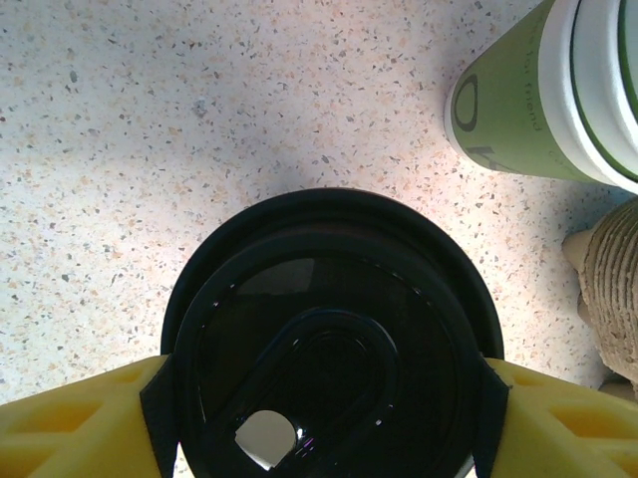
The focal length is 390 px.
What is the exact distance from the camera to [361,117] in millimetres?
218

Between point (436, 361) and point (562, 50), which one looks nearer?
point (436, 361)

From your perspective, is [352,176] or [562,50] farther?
[352,176]

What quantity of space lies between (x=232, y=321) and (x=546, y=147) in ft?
0.419

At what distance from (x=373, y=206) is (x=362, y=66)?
14.9 cm

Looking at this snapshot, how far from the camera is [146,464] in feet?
0.242

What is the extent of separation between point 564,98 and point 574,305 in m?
0.183

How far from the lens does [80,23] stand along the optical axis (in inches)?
7.61

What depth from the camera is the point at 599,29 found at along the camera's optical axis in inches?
4.08

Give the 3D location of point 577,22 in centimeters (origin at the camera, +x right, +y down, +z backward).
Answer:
(7.5, -6.3, -11.2)

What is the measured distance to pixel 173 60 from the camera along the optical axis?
20.1 cm

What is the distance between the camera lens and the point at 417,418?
0.281ft

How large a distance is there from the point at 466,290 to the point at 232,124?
0.523ft

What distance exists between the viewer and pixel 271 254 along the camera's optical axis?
0.084 m

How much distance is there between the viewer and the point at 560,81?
4.66 inches

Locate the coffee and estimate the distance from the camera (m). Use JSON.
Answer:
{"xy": [329, 349], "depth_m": 0.086}

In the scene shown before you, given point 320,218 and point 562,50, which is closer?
point 320,218

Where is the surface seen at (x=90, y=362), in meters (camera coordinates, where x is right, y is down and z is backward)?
(-0.129, 0.070, -0.216)
